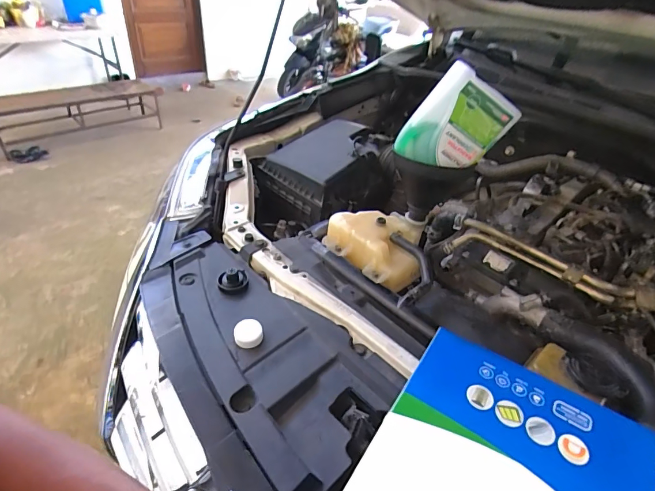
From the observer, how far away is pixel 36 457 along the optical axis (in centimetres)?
31.2

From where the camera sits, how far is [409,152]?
27.14 inches

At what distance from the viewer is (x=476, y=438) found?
0.419 meters

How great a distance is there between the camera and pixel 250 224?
0.778 m

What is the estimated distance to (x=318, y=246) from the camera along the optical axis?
744 mm

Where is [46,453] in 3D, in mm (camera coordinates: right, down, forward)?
(-222, 164, 318)

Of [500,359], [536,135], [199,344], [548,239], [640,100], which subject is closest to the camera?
[500,359]

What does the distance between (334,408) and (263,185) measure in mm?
645

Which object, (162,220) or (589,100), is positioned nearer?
(162,220)

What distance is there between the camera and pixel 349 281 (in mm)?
687

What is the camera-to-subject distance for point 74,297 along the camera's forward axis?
191.3 centimetres

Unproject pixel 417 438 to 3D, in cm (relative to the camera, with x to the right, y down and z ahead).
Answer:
(9.2, 19.9, 41.5)

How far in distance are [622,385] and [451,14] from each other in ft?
3.895

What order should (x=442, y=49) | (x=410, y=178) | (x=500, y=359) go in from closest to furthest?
(x=500, y=359) < (x=410, y=178) < (x=442, y=49)

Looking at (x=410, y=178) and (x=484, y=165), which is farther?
(x=484, y=165)

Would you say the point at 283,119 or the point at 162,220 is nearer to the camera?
the point at 162,220

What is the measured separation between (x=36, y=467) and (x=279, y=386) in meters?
0.279

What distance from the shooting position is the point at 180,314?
61.0 cm

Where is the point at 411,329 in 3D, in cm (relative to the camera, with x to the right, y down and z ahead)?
(12.9, 12.8, 61.3)

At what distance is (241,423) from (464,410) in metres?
0.260

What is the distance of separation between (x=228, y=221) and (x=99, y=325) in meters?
1.383

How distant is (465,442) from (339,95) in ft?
3.537

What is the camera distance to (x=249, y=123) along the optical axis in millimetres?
1050
